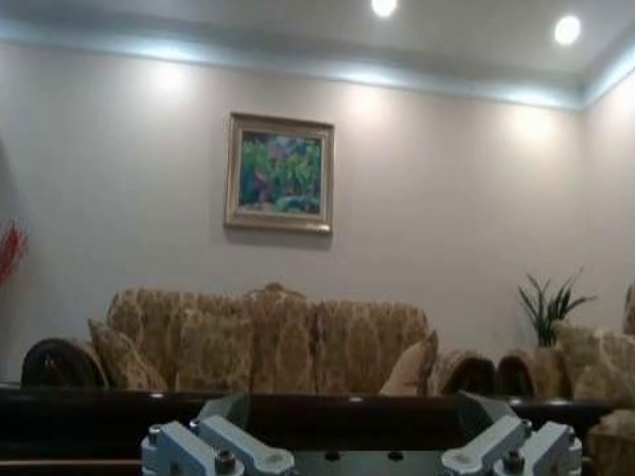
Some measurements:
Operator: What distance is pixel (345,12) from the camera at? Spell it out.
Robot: ten feet
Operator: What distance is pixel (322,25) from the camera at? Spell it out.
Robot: eleven feet
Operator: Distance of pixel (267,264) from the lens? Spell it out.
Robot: ten feet
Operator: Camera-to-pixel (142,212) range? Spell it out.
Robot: ten feet
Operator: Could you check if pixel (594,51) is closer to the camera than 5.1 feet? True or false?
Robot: false
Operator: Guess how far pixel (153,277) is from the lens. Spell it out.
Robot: ten feet
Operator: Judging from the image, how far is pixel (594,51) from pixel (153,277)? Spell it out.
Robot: twelve feet
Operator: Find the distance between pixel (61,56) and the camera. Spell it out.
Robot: ten feet
